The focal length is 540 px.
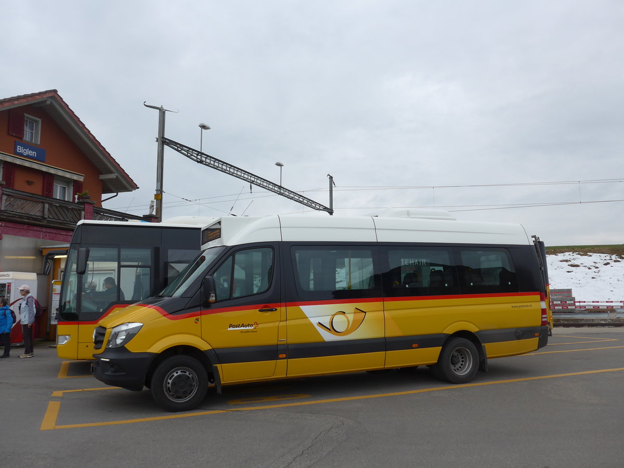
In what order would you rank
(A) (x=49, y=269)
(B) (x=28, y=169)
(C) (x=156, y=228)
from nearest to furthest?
(C) (x=156, y=228)
(A) (x=49, y=269)
(B) (x=28, y=169)

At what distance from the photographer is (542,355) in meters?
11.9

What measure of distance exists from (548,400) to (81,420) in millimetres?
6117

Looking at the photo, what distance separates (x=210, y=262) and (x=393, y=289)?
2.89m

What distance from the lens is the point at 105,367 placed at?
683 centimetres

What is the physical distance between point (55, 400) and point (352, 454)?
4.98 metres

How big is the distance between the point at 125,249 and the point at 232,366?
195 inches

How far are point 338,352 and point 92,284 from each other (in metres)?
5.59

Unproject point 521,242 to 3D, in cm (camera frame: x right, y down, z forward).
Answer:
(380, 16, 971)

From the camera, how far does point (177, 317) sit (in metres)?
6.91

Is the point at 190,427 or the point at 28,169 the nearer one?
the point at 190,427

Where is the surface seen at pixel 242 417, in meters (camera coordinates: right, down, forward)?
(-0.86, 2.24, 6.56)

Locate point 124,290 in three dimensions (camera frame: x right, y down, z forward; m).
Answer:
(-3.81, 1.15, 10.87)

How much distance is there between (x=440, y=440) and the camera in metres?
5.46

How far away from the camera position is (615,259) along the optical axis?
4941 cm

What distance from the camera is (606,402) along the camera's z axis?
7141mm

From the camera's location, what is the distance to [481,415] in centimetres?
655

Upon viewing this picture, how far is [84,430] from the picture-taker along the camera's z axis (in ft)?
19.7

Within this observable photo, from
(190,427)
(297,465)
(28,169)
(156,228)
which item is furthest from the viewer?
(28,169)

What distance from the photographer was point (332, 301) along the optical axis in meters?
7.87

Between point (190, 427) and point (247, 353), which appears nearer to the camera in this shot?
point (190, 427)

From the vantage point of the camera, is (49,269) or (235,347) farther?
(49,269)

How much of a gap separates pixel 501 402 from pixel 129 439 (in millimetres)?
4789
